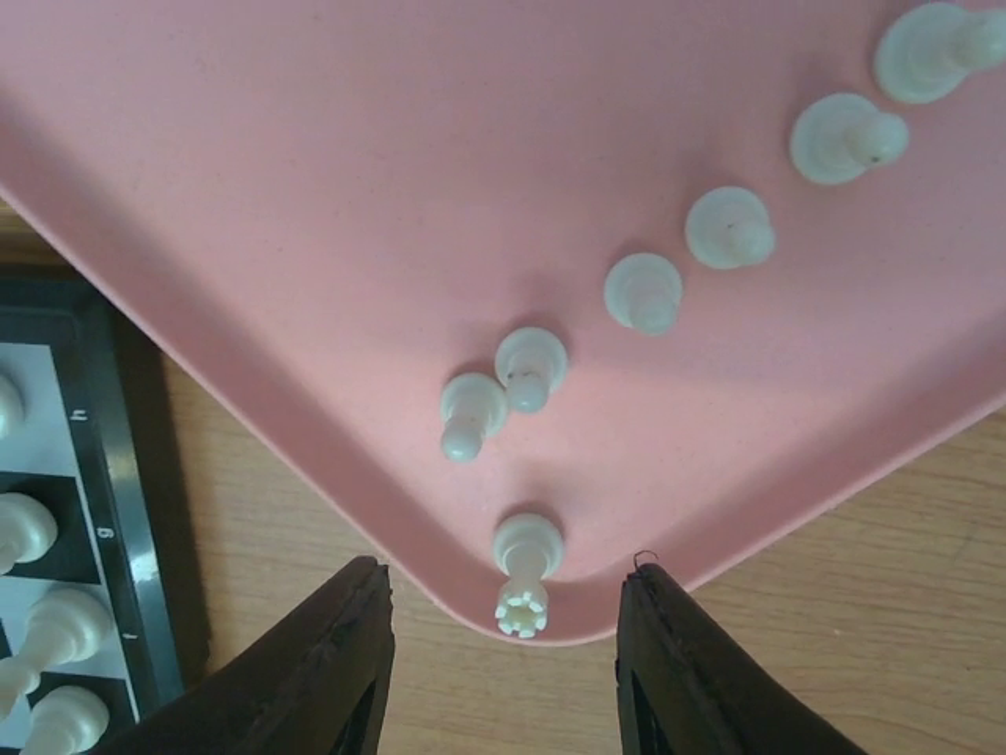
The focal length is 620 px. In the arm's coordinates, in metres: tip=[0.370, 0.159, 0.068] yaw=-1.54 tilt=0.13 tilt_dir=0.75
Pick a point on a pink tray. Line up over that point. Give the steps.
Pink tray: at (326, 195)
Spot straight below the gripper: (532, 442)
Gap right in the image ≈ -0.044 m
Gap up in the image ≈ 0.056 m
Image right, in the arm's axes = (cos(yaw), sin(yaw)) = (cos(-1.54), sin(-1.54)) = (0.031, -1.000)
Image up, in the arm's axes = (-sin(yaw), cos(yaw)) = (1.000, 0.031)
Move = gap right × image right + gap up × image up = -0.044 × (0.031, -1.000) + 0.056 × (1.000, 0.031) = (0.055, 0.046) m
New position = tip + move = (0.370, 0.159) + (0.055, 0.046) = (0.425, 0.205) m
Distance to move = √(0.055² + 0.046²) = 0.072 m
Lined up before moving (within 0.02 m)? 0.072 ≥ 0.02, so no
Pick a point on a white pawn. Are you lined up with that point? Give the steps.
White pawn: at (68, 625)
Spot straight below the gripper: (532, 442)
Gap right in the image ≈ -0.114 m
Gap up in the image ≈ -0.046 m
Image right, in the arm's axes = (cos(yaw), sin(yaw)) = (cos(-1.54), sin(-1.54)) = (0.031, -1.000)
Image up, in the arm's axes = (-sin(yaw), cos(yaw)) = (1.000, 0.031)
Move = gap right × image right + gap up × image up = -0.114 × (0.031, -1.000) + (-0.046) × (1.000, 0.031) = (-0.050, 0.113) m
New position = tip + move = (0.370, 0.159) + (-0.050, 0.113) = (0.320, 0.272) m
Distance to move = √((-0.050)² + 0.113²) = 0.124 m
Lined up (within 0.02 m)? 0.124 ≥ 0.02, so no
